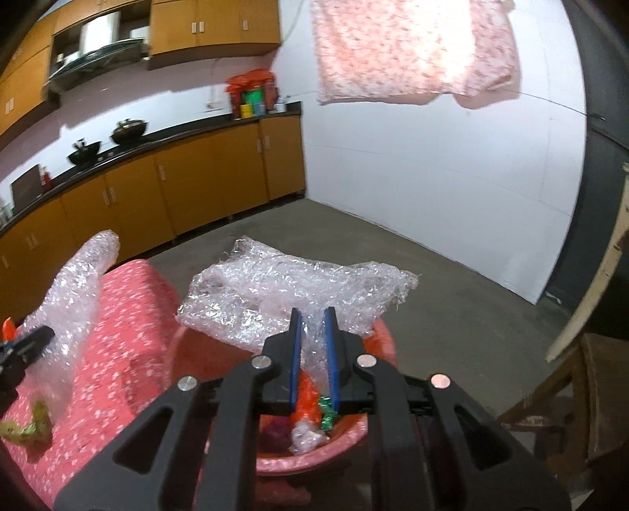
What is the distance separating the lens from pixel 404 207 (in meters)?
1.333

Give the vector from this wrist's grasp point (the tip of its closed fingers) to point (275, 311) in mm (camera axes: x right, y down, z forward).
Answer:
(-23, -4, 9)

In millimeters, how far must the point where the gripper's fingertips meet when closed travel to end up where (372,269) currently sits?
44

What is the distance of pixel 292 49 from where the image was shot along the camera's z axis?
1433 mm

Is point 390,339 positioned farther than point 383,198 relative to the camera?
No

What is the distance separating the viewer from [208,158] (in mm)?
1467

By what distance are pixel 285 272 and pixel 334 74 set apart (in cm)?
163.1

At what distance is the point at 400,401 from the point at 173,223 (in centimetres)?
178.9

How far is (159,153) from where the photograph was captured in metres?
1.238

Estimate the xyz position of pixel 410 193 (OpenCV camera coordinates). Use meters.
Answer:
(0.548, -0.354, 1.263)

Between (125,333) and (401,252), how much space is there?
1.294 metres

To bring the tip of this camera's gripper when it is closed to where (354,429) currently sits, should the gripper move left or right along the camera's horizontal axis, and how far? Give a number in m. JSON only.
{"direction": "right", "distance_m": 0.036}

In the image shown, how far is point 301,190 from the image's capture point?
6.876ft

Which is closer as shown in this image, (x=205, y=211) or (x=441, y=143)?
(x=441, y=143)

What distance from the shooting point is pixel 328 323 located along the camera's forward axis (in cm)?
10.6

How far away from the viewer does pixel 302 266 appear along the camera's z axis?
0.445 ft

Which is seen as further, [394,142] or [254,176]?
[254,176]

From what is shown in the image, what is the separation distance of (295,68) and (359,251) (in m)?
1.555

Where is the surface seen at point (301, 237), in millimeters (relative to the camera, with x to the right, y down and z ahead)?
(-77, -122, 1527)

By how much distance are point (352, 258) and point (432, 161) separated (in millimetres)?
673

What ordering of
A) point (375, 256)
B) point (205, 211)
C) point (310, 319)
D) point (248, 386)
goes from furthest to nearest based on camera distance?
point (205, 211) → point (375, 256) → point (310, 319) → point (248, 386)

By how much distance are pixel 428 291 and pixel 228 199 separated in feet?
4.823

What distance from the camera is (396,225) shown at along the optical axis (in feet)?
4.735

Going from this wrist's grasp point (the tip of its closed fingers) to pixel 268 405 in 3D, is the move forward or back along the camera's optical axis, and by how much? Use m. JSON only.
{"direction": "back", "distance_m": 0.066}

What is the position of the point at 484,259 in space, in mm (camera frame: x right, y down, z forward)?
(871, 16, 1011)

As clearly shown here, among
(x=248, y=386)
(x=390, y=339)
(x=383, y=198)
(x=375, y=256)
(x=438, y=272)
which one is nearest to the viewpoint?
(x=248, y=386)

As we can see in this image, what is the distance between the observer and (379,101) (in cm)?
112.4
